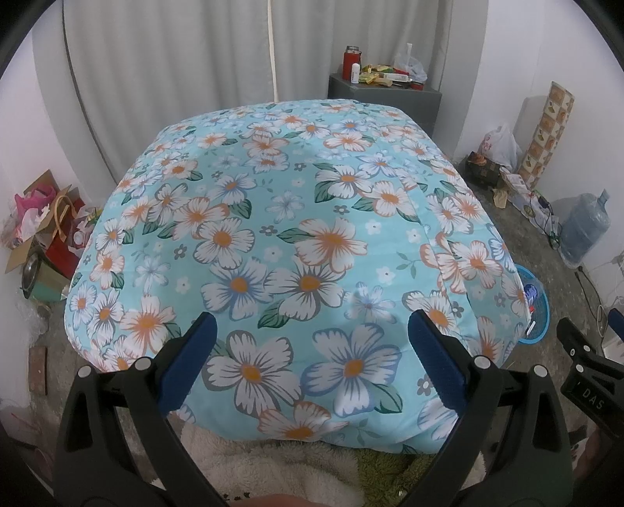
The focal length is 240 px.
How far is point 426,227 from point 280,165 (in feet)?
0.68

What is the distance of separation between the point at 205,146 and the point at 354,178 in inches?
10.71

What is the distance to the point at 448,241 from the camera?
24.5cm

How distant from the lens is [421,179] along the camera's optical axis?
31.7 cm

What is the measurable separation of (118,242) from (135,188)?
11.7cm

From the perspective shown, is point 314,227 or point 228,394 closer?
point 228,394

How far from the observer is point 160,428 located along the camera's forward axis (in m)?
0.04

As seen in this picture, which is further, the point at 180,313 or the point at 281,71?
the point at 281,71

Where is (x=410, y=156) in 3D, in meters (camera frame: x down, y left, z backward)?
(-0.156, -0.164, -0.359)

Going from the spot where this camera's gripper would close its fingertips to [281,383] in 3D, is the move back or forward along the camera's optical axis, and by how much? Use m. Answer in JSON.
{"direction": "forward", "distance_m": 0.021}

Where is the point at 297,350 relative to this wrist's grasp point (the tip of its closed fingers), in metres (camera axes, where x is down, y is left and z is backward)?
(0.041, 0.012, -0.038)

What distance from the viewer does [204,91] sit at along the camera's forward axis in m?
0.90

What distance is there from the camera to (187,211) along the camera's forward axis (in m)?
0.27

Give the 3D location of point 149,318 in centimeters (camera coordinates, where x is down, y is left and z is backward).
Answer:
(6.5, 15.5, -18.2)

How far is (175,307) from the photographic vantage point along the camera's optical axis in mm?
191

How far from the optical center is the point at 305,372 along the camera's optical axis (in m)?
0.16

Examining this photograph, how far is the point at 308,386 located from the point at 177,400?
0.11 meters

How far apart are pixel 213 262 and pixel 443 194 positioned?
304 mm

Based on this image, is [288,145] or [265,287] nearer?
[265,287]

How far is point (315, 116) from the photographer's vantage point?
1.392 ft

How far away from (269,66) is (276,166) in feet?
3.06

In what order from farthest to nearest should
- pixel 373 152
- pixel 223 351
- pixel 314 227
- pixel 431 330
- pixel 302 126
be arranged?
pixel 302 126, pixel 373 152, pixel 314 227, pixel 223 351, pixel 431 330

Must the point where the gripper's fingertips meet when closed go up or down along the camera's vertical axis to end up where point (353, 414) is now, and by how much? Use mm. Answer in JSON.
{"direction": "down", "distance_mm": 82}

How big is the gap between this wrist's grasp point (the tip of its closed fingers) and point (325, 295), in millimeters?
73

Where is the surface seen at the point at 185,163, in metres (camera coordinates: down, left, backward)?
(-0.139, 0.208, -0.333)

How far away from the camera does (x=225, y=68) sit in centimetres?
84.5

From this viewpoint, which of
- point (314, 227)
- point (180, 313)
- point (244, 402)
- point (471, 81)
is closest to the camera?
point (244, 402)
